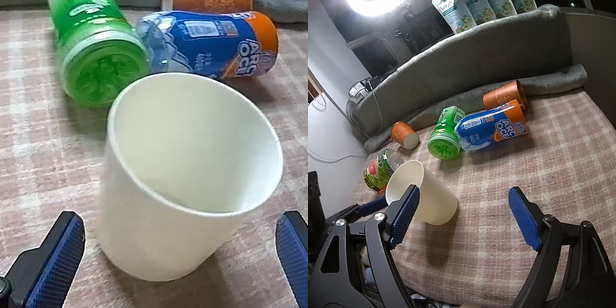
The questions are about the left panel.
(1) Is it the spot at 161,209 or the green tea bottle seen at 94,42 that's closer to the camera?
Solution: the spot at 161,209
(2) In three-dimensional space, how far apart are the spot at 12,107 and the blue-and-orange bottle seen at 216,45?
Solution: about 162 mm
(3) distance camera the spot at 108,96
Solution: about 249 mm
